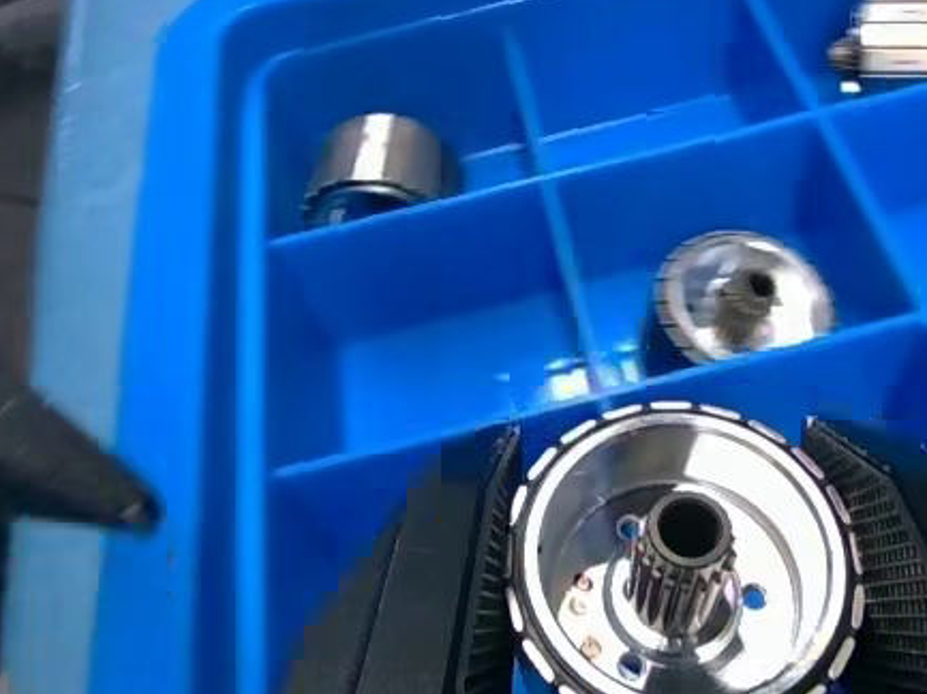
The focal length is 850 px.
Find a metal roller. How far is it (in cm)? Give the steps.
Pixel: (386, 163)
Edge pixels: (313, 178), (444, 146)
Size in the image = sqrt((444 - 313)^2 + (178 - 146)^2) = 135 px
Actual size ≈ 2.7 cm
Distance = focal length * actual size / size in the image = 850 * 2.7 / 135 = 17.0 cm
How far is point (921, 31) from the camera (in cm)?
17.5
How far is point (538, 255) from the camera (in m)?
0.167
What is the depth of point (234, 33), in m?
0.162
